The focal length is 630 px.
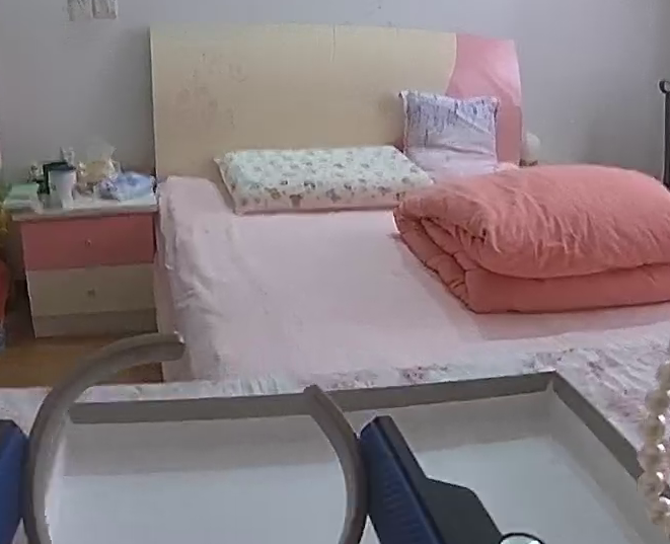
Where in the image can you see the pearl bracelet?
(668, 417)

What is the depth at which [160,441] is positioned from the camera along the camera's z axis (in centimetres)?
34.1

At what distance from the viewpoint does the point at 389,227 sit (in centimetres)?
177.8

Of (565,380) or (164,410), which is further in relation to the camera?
(565,380)

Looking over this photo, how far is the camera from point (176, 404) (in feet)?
1.132

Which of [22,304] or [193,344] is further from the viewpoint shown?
[22,304]

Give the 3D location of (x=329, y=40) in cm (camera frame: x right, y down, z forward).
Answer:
(0.7, -84.2, 217.3)

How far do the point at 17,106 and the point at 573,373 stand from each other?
6.802 ft

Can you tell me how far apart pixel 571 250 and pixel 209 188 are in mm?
1215

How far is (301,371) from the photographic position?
105.8 cm

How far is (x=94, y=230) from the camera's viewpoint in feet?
6.028

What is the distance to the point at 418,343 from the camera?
117.1 centimetres

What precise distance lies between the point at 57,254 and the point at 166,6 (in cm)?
96.0

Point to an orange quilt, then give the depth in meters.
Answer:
[554, 235], 1.262 meters

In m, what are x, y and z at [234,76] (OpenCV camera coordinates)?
(-0.335, -0.689, 2.101)

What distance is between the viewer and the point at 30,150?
201.2 centimetres

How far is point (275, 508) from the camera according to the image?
312 mm

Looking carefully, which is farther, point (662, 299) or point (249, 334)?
point (662, 299)

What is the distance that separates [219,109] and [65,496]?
1.963m
